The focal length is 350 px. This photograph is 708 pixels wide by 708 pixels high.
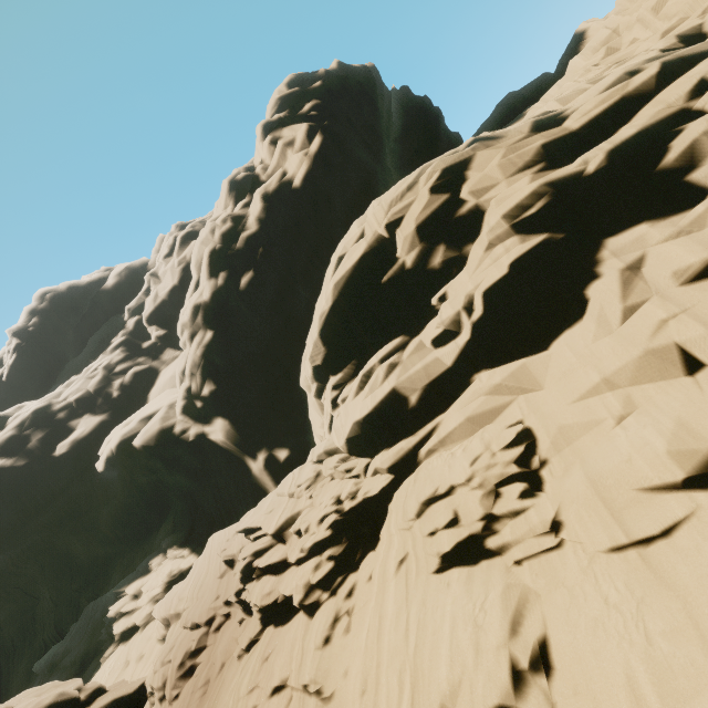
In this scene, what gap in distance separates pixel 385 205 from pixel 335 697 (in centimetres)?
1777

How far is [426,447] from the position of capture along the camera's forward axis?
13.4m

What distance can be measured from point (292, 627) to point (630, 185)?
17.9 meters

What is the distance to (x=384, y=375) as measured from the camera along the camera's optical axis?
15.5 metres

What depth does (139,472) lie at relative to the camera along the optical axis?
35.3 metres

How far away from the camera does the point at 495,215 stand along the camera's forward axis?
1243cm

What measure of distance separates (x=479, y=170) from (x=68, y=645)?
49.1 meters

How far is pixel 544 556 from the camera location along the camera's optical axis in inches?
336

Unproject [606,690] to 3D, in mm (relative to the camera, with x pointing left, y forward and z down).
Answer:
(-4206, 5891, 5605)

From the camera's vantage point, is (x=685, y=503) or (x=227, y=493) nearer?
(x=685, y=503)

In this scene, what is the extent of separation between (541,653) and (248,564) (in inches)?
468

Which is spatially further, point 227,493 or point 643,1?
point 227,493

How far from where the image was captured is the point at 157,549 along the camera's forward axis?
3338cm

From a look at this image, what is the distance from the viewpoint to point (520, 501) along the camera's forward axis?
9.49 meters

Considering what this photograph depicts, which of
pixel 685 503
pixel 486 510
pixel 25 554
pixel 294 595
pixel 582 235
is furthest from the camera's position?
pixel 25 554

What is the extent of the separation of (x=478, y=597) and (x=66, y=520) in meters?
47.7

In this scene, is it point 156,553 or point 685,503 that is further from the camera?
point 156,553

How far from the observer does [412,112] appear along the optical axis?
48562 millimetres

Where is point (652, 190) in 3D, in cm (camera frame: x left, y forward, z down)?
(-871, 1034, -477)

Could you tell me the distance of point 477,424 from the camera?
12336 millimetres

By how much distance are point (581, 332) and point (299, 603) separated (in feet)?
42.2

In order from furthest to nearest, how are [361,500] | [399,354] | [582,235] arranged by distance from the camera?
[399,354], [361,500], [582,235]

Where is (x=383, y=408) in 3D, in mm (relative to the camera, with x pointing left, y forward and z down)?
(-1240, 14969, 2315)
